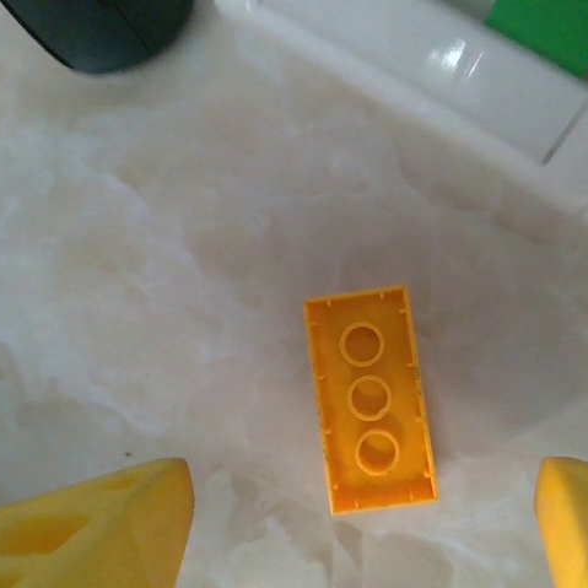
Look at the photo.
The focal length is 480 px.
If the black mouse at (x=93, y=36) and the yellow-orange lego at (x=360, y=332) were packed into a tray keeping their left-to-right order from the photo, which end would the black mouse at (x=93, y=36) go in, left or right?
left
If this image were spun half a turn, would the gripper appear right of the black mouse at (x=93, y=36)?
no
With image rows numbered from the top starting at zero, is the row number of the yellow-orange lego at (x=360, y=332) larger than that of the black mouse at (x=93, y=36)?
yes
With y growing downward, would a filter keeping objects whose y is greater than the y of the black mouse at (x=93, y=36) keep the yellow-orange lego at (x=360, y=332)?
yes
